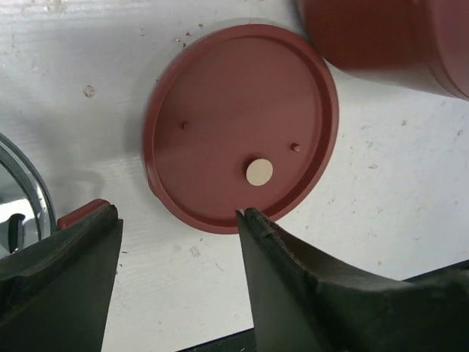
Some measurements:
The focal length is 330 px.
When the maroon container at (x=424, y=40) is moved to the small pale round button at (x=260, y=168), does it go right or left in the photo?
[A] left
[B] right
A
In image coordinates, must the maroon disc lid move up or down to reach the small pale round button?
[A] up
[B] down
B
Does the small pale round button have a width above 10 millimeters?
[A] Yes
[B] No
A
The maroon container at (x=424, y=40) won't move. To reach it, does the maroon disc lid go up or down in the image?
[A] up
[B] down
A
